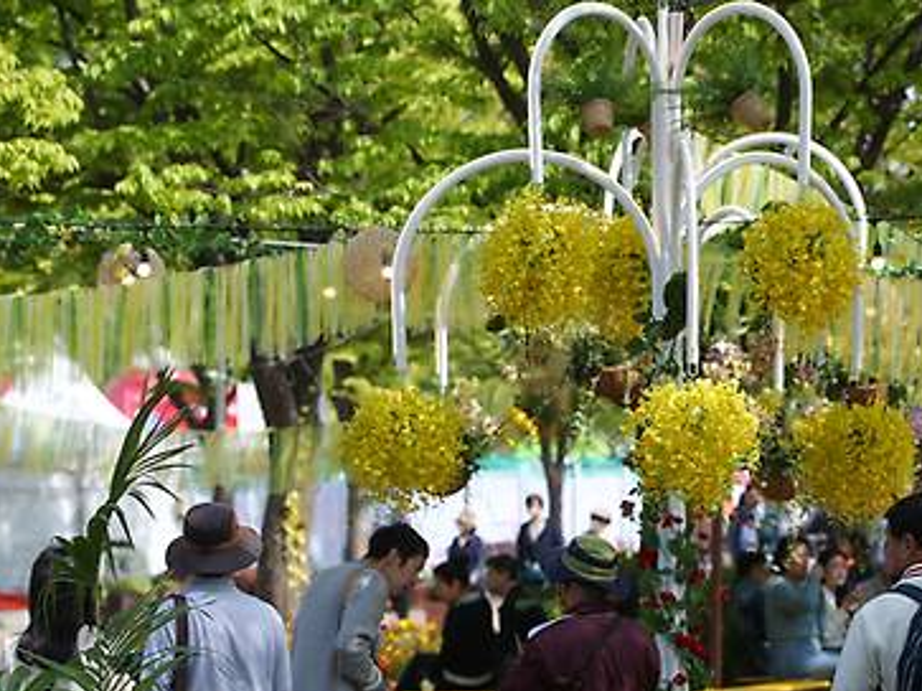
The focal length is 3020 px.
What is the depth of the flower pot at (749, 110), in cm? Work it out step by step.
Endpoints: (729, 112), (774, 112)
Physical size ≈ 20.9 cm
Size in the image = 774 - 729 = 45 px
Depth = focal length × physical size / size in the image = 3020 × 20.9 / 45 = 1402.6 cm
